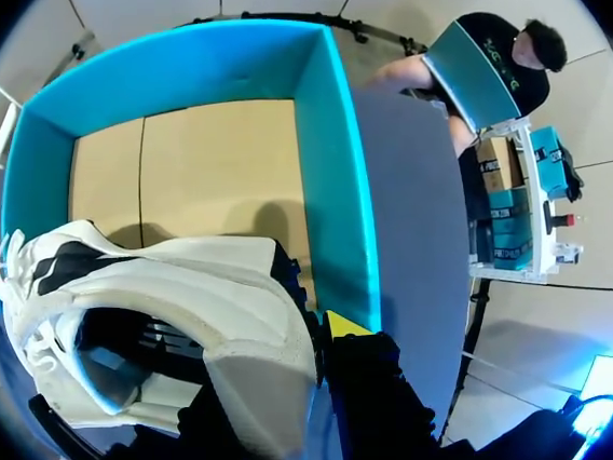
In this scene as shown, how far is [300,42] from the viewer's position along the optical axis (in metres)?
0.166

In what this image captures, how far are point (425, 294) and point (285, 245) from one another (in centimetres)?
24.3

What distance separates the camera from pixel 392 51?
1341mm

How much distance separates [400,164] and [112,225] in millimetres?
420

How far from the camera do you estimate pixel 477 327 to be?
1328 millimetres

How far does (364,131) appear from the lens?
0.306 metres

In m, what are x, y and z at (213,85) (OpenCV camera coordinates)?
(-0.110, -0.169, 0.212)

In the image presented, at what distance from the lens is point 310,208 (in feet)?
0.845

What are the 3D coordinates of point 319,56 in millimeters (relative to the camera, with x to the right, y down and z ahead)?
(12, -162, 167)

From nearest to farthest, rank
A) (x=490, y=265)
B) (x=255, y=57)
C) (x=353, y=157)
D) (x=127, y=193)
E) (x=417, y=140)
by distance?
(x=353, y=157) → (x=255, y=57) → (x=127, y=193) → (x=417, y=140) → (x=490, y=265)

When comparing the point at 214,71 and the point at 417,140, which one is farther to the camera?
the point at 417,140

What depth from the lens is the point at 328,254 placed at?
21.8cm

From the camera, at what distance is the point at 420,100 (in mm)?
346

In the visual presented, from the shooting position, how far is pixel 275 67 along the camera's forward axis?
0.203 meters

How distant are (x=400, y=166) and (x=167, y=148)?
1.089ft

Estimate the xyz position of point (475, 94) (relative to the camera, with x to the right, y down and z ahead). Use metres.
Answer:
(0.588, -0.471, 0.520)

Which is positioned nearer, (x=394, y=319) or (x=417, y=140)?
(x=394, y=319)

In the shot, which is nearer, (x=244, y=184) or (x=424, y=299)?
(x=244, y=184)

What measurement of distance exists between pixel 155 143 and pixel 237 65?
143mm

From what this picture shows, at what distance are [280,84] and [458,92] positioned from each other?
0.761 metres

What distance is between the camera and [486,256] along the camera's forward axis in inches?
40.24

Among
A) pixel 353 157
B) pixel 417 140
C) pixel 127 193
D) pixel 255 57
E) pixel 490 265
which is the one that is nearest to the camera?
pixel 353 157

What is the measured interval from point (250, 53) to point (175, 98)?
0.116 metres
